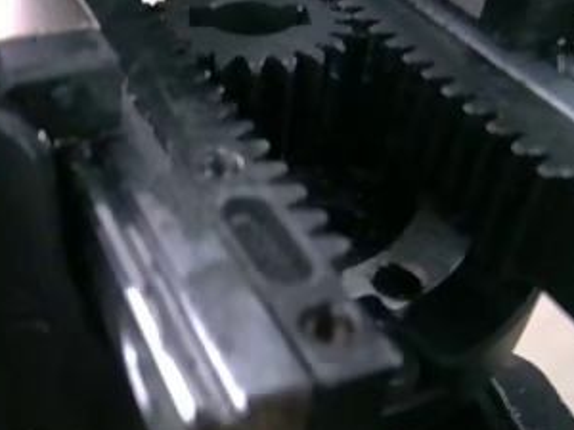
The spot at (71, 365) sits 5.5 cm from the camera.
In this image, the depth of the spot at (506, 354) is roughly 6.7 cm.
Measured from the camera, the spot at (247, 58) is 6.3 cm away.
